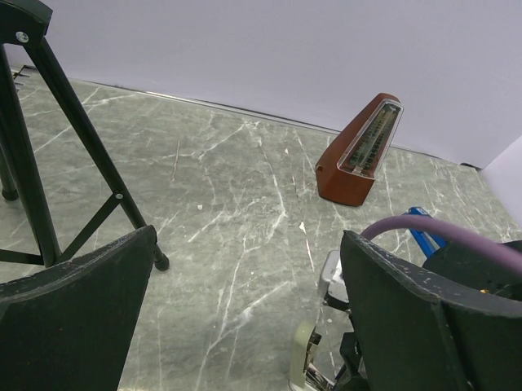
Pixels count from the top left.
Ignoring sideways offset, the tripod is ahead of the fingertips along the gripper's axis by 101mm.
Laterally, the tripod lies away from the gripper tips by 123mm to the left.
